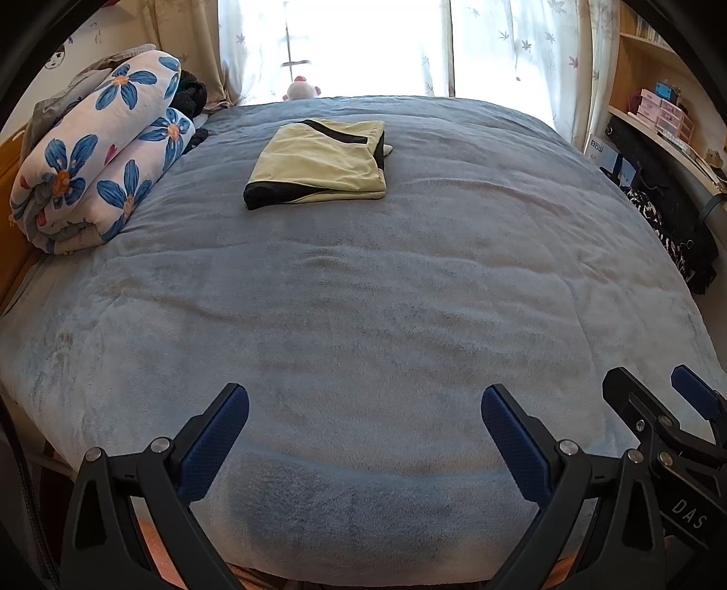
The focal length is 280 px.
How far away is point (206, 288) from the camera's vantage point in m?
0.354

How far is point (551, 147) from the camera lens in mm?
671

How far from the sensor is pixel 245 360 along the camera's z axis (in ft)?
0.941

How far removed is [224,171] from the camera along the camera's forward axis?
0.584m

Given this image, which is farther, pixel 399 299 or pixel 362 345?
pixel 399 299

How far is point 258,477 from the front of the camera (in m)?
0.202

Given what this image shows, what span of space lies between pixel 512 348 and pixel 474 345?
4.9 centimetres

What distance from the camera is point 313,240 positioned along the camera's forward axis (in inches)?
16.26

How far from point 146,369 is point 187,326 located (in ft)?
0.272

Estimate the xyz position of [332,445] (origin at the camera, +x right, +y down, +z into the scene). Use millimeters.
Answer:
(-27, 125, 232)

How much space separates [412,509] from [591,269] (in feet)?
1.525

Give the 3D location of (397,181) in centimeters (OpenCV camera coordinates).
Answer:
(7.1, -24.7, 50.7)

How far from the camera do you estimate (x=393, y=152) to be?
58.7 centimetres

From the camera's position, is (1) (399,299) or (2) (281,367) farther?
(1) (399,299)

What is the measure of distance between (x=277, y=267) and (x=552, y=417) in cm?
39.4

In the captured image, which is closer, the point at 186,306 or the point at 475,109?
the point at 186,306

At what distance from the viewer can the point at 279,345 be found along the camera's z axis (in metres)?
0.299

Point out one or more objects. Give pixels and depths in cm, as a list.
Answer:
- small plush toy (300, 91): 103.3 cm
- blue blanket (364, 295): 34.1 cm
